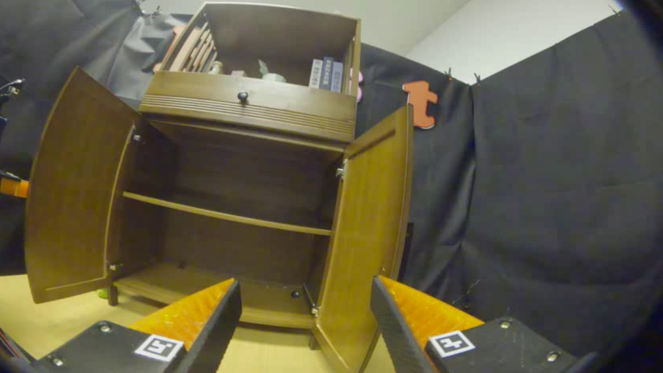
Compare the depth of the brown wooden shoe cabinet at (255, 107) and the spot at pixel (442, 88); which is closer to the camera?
brown wooden shoe cabinet at (255, 107)
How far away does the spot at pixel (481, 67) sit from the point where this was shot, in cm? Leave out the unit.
121.1
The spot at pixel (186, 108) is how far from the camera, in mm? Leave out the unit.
504
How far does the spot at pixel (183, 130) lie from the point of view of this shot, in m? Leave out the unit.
0.558
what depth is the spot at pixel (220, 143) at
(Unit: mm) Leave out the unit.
684
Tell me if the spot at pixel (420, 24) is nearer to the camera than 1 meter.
No.
